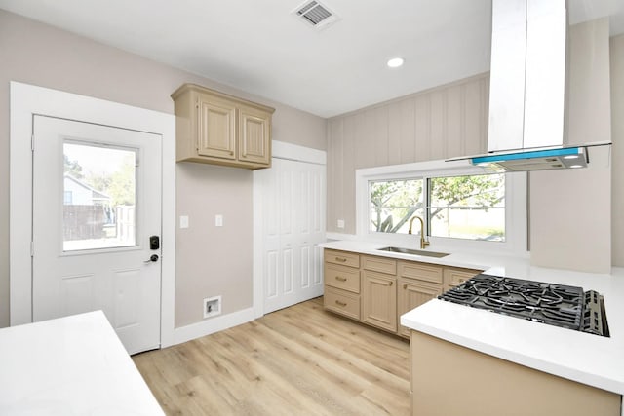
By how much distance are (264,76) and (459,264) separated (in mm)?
2561

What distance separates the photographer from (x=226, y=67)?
2.73m

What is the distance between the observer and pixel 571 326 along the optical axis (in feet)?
3.54

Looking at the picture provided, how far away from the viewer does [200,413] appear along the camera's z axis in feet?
5.99

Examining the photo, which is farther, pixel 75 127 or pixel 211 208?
pixel 211 208

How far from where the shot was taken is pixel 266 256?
3506 millimetres

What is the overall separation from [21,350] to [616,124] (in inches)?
148

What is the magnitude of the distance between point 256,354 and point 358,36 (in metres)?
2.80

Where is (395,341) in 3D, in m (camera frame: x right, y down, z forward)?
(0.82, 1.31, 2.79)

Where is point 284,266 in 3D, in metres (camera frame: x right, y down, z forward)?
(-0.36, 0.76, 3.71)

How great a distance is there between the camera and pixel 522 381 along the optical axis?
3.11 feet

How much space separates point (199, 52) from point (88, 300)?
2232 mm

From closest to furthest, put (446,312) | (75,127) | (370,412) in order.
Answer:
(446,312) < (370,412) < (75,127)

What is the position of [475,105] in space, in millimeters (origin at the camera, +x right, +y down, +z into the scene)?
(1642, -1030, 2867)

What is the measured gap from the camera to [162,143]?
261cm

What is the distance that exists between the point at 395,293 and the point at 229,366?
1654mm

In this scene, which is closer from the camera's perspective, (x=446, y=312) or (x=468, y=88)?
(x=446, y=312)

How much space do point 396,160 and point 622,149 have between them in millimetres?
1874

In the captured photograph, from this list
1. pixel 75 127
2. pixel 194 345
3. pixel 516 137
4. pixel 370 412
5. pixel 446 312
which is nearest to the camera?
pixel 446 312

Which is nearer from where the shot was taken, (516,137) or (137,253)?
(516,137)

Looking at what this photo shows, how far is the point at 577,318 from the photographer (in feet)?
3.79

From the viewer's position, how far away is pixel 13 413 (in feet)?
2.46

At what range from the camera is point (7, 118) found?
1925 mm
